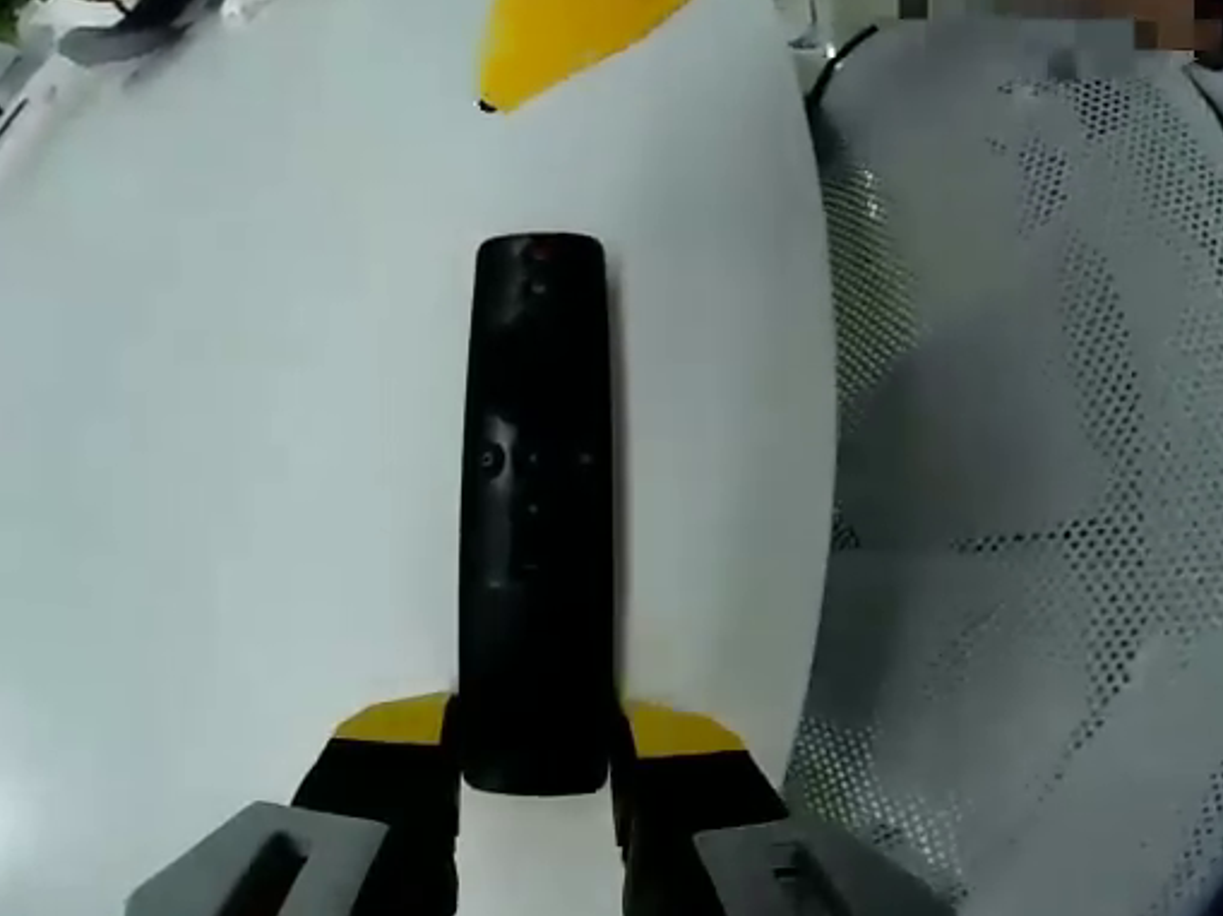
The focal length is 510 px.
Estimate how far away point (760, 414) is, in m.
0.138
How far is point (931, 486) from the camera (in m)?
0.125
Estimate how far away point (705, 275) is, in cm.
14.9
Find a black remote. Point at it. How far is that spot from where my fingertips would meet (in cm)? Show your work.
Where the fingertips would meet: pixel (534, 640), depth ≈ 12.4 cm
Black remote: pixel (537, 710), depth ≈ 10.2 cm
Forward = object depth − fingertip depth = 10.2 − 12.4 = -2.2 cm
Right of the fingertips ≈ 0.1 cm
Down from the fingertips ≈ 0.8 cm
Straight-line distance = √(forward² + right² + down²) = √((-2.2)² + 0.1² + 0.8²) = 2.3 cm
